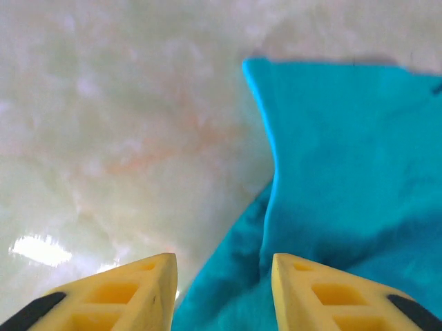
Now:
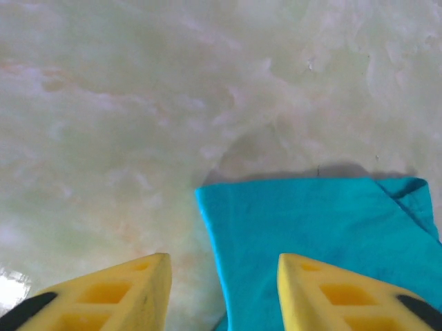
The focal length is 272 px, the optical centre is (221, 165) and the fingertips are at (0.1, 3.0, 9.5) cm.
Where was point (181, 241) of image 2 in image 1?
[229, 111]
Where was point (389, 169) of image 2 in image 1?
[425, 67]
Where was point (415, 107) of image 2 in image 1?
out of view
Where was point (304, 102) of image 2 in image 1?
out of view
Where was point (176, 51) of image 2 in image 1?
out of view
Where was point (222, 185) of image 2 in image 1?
[267, 61]
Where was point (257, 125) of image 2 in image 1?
[297, 10]
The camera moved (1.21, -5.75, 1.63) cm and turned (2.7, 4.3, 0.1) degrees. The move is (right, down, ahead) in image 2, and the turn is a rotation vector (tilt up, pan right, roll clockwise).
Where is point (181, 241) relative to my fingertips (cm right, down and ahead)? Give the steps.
Same point in image 1: (229, 111)
Lens distortion: small
With the camera's turn undone = (229, 111) rotated by (-2.7, -4.3, -0.1) degrees = (209, 124)
Disparity in y = 124 - 241 = -117 px
Pixels from centre = 124 - 165 = -41 px
Depth = (focal length · move down - pixels from centre · move ahead) / disparity = (272 · (-5.75) - (-41) · 1.63) / (-117) = (-1564 - (-66.83)) / (-117) = -1497.17 / (-117) = 12.8 cm
Right of the camera = (x - centre x) · depth / focal length = (181 - 221) · 12.8 / 272 = -1.9 cm
Down from the camera = (y - centre y) · depth / focal length = (241 - 165) · 12.8 / 272 = 3.6 cm
From the fingertips = (right, down, depth) - fingertips = (-1.9, 3.6, 12.8) - (0.1, 3.0, 9.5) = (-2.0, 0.6, 3.3) cm
Is that point where the fingertips would close? no
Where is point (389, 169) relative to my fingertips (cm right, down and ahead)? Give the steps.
Same point in image 1: (425, 67)
Lens distortion: small
With the camera's turn undone = (425, 67) rotated by (-2.7, -4.3, -0.1) degrees = (392, 85)
Disparity in y = 85 - 169 = -84 px
Pixels from centre = 85 - 165 = -80 px
Depth = (focal length · move down - pixels from centre · move ahead) / disparity = (272 · (-5.75) - (-80) · 1.63) / (-84) = (-1564 - (-130.4)) / (-84) = -1433.6 / (-84) = 17.1 cm
Right of the camera ≈ 10.8 cm
Down from the camera ≈ 0.3 cm
From the fingertips = (right, down, depth) - fingertips = (10.8, 0.3, 17.1) - (0.1, 3.0, 9.5) = (10.7, -2.7, 7.6) cm
Is that point where the fingertips would close? no
